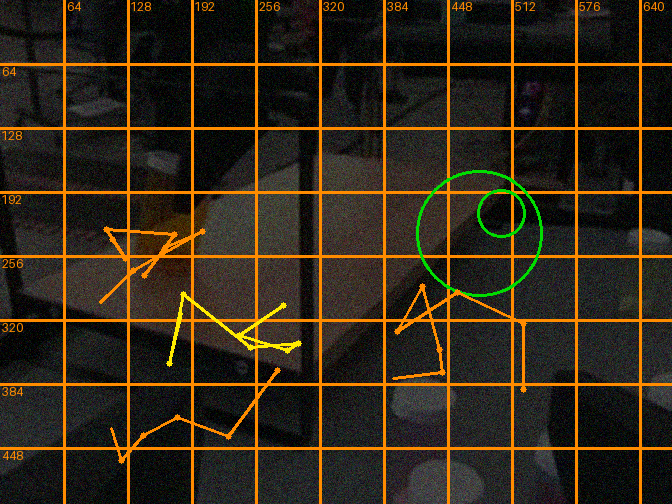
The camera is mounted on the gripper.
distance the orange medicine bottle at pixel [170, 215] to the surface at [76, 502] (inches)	16.9
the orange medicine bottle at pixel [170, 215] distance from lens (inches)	19.0
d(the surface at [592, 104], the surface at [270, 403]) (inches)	28.0
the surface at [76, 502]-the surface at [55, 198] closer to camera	surface at [76, 502]
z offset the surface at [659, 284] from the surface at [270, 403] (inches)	7.1
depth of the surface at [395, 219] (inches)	24.1
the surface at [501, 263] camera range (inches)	25.7
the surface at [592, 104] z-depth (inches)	38.7
